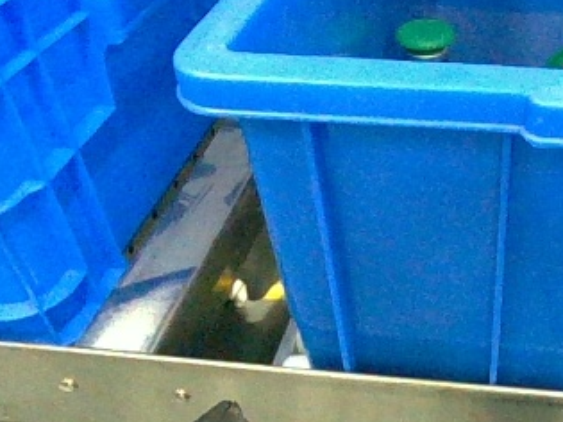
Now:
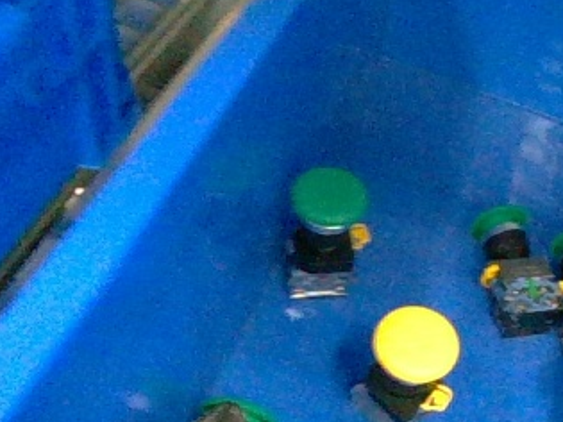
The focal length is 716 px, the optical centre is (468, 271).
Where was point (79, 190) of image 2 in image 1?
hidden
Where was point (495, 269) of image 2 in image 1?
out of view
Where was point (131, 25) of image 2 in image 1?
hidden
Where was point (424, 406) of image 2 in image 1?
hidden
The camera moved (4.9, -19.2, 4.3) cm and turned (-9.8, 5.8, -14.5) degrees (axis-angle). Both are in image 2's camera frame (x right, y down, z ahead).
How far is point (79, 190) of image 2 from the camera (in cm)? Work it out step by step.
In image 1: hidden, so can't triangulate
Depth ≈ 39.9 cm
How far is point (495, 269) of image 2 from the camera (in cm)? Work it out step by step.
In image 1: out of view, so can't triangulate
Depth ≈ 43.5 cm
